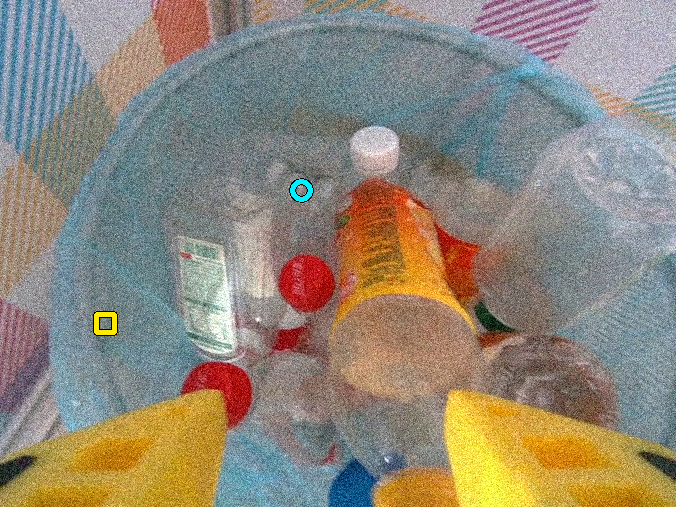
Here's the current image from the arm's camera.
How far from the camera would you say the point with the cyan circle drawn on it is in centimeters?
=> ~25.9 cm
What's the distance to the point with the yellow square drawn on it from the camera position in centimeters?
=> ~14.3 cm
